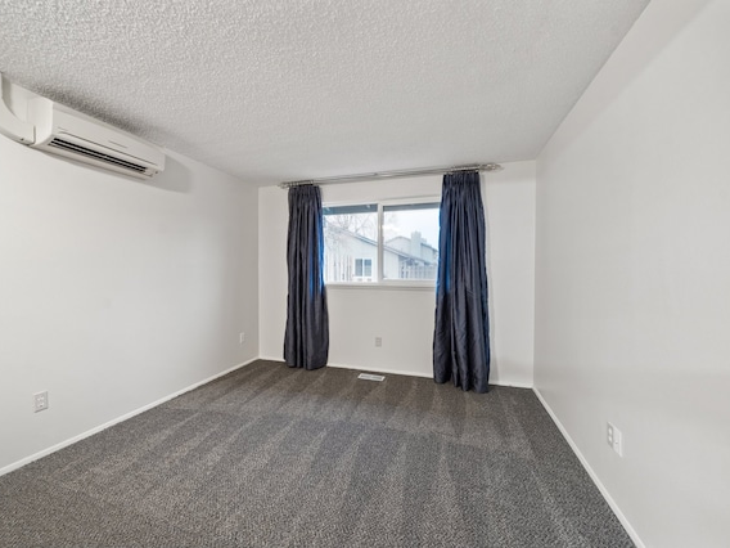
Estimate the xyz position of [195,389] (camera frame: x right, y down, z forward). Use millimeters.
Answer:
(-1645, 1109, 2784)

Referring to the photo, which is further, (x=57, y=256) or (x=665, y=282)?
(x=57, y=256)

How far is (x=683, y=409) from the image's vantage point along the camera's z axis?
3.51 feet

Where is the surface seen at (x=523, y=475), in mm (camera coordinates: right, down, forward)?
(880, 1125, 1710)

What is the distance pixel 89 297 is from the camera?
1.98 metres

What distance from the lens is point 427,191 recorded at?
10.6 ft

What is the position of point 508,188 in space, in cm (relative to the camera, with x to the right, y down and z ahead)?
(142, -86, 305)

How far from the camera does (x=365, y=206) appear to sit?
3494 mm

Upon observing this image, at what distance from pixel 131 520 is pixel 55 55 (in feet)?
7.45

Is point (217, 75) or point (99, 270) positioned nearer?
point (217, 75)

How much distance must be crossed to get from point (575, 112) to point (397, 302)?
2.17 metres

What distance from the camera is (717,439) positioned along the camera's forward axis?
936 millimetres

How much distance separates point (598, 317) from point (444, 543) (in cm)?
134

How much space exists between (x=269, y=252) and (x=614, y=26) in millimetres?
3442

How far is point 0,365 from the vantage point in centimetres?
156

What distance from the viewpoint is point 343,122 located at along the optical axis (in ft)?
6.95

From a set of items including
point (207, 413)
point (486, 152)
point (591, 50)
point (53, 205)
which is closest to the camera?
point (591, 50)

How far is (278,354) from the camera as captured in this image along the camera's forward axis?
3767 millimetres

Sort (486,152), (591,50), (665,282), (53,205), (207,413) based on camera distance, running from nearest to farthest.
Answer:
(665,282)
(591,50)
(53,205)
(207,413)
(486,152)

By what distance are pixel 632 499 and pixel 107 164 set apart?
3512 mm

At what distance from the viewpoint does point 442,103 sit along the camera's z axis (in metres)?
1.92

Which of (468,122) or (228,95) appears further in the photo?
(468,122)

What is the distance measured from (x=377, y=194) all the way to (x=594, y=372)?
2.49m
